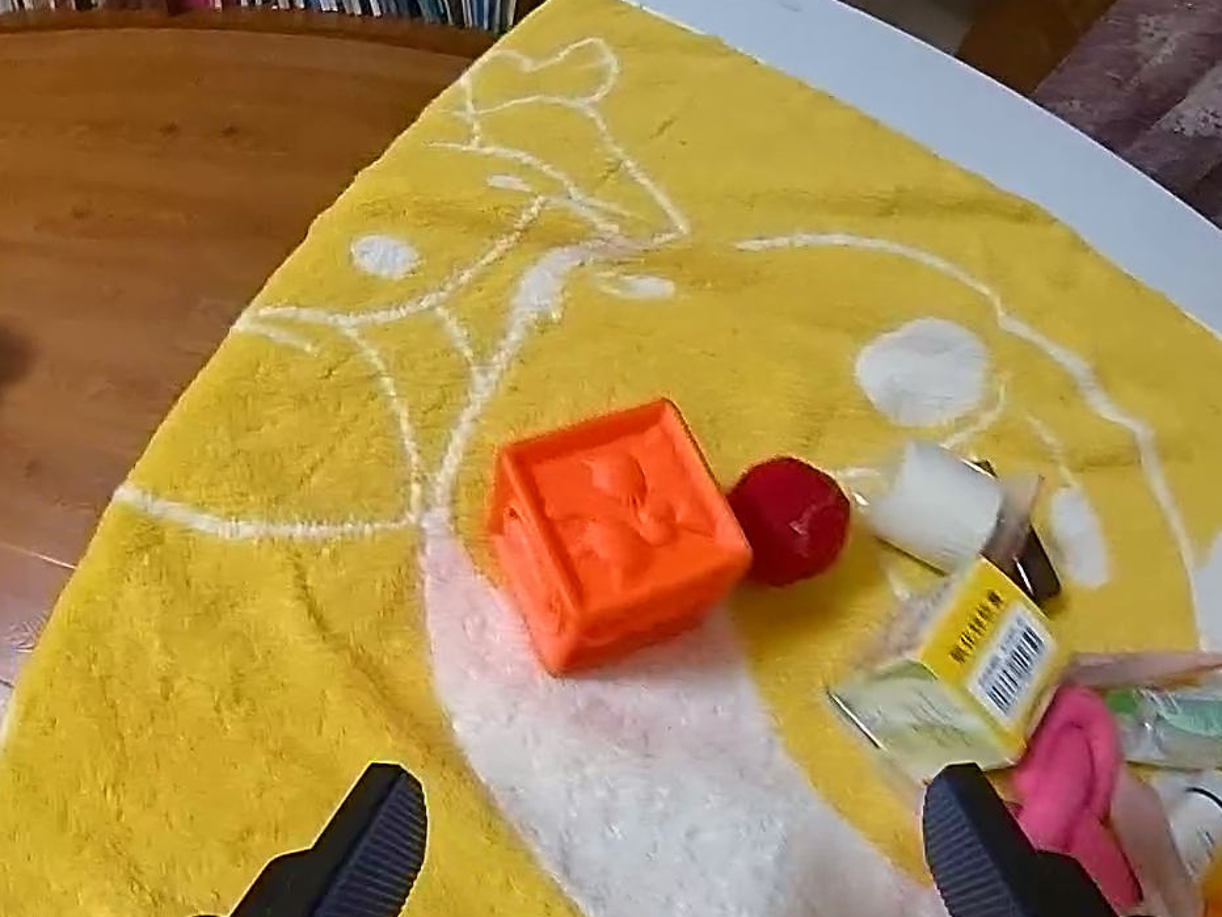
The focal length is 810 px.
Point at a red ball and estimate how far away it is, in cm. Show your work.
Location: (793, 522)
Edges: (777, 458), (809, 579)
Span in pixels = √((809 - 777)² + (579 - 458)²) = 125 px
Real span ≈ 3.8 cm
Depth = focal length × real span / span in pixels = 810 × 3.8 / 125 = 24.6 cm
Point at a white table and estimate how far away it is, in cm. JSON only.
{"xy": [925, 70], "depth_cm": 46.0}
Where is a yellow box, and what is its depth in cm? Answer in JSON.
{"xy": [977, 680], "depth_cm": 21.1}
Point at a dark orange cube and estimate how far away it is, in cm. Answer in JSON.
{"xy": [616, 535], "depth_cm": 20.3}
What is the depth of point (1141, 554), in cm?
32.3
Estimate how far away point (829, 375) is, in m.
0.31
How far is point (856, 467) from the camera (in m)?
0.29
